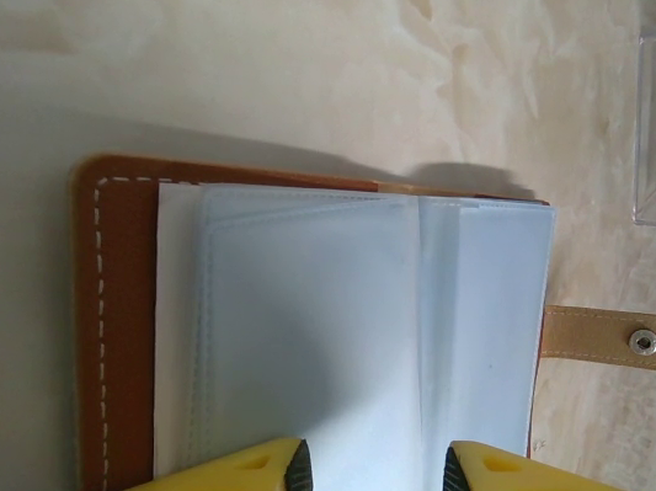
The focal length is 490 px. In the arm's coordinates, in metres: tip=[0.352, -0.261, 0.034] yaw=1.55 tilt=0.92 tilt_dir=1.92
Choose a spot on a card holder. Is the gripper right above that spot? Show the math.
Card holder: at (116, 318)
Where the gripper would land: (339, 447)
Error right in the image ≈ -0.040 m
Error up in the image ≈ 0.033 m
Image right, in the arm's axes = (cos(yaw), sin(yaw)) = (cos(1.55), sin(1.55)) = (0.021, 1.000)
Image up, in the arm's axes = (-sin(yaw), cos(yaw)) = (-1.000, 0.021)
Move = error right × image right + error up × image up = -0.040 × (0.021, 1.000) + 0.033 × (-1.000, 0.021) = (-0.034, -0.039) m
Target = tip + move = (0.352, -0.261) + (-0.034, -0.039) = (0.318, -0.300) m
Length of the move = √((-0.034)² + (-0.039)²) = 0.052 m
Lined up (within 0.02 m)? 0.052 ≥ 0.02, so no
